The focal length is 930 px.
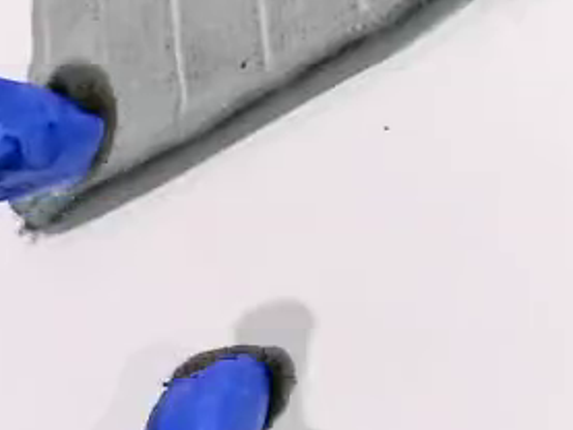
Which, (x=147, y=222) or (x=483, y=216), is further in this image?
(x=147, y=222)

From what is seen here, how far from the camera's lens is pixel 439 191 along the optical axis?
0.153 meters

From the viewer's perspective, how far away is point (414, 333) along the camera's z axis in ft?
0.476

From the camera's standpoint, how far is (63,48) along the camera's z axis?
0.827 feet

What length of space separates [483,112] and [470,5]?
0.023 metres

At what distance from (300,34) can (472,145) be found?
51 millimetres

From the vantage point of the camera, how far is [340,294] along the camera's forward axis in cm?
15.8

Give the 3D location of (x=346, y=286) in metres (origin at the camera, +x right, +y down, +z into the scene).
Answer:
(0.010, 0.012, 0.158)

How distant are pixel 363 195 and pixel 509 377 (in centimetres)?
4.5

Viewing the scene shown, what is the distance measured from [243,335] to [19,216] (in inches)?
3.47

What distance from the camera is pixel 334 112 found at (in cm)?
17.6

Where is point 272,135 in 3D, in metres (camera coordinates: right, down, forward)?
(-0.003, -0.016, 0.185)

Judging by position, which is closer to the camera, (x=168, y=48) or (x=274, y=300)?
(x=274, y=300)

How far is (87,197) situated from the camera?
0.714 ft

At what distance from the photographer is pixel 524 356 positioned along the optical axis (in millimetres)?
132

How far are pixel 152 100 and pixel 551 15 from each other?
3.80 inches

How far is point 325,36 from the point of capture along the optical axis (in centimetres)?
18.2

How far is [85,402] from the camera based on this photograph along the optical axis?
7.50 inches

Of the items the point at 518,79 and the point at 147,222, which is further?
the point at 147,222

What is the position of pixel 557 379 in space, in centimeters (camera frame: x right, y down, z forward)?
(3.8, 2.3, 12.7)

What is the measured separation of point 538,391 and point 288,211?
62 mm
